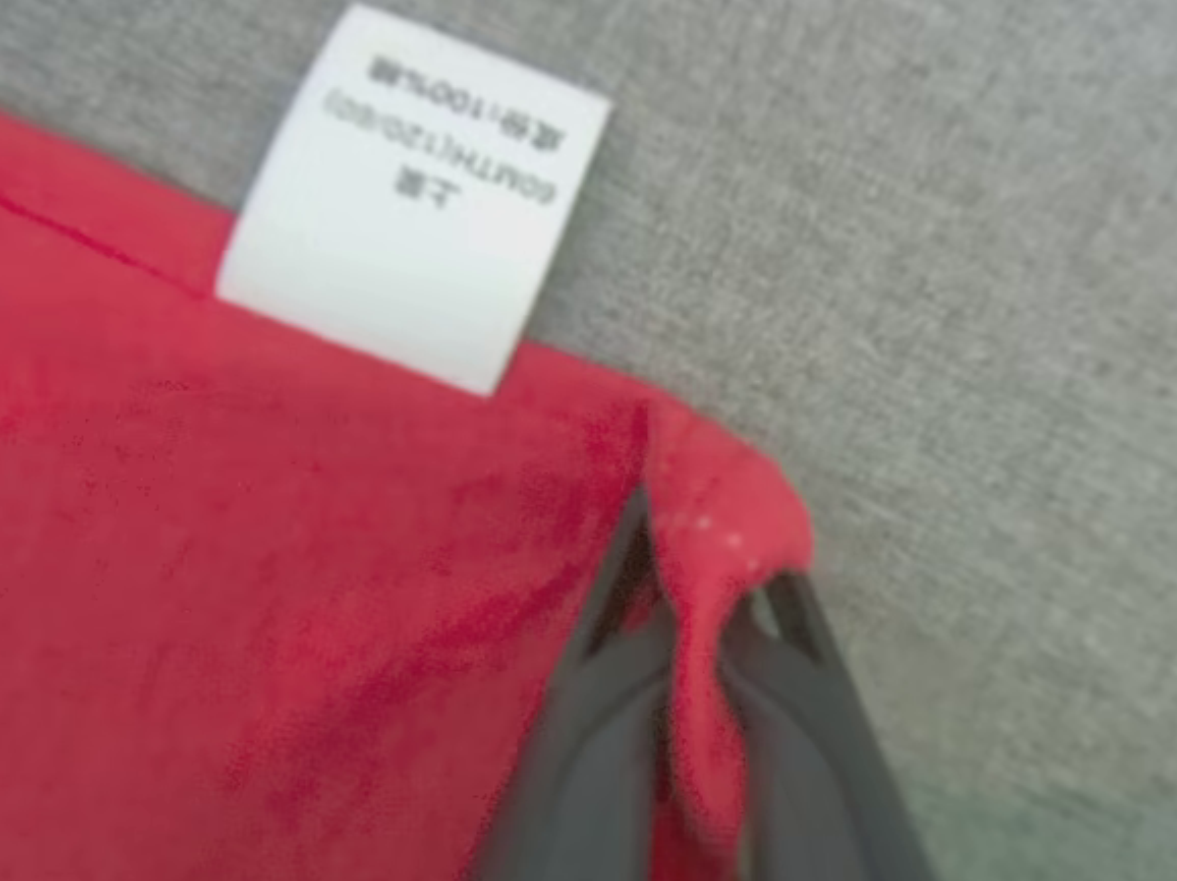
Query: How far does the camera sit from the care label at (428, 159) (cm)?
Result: 9.0 centimetres
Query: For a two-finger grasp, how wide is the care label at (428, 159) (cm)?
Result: 2.6 centimetres
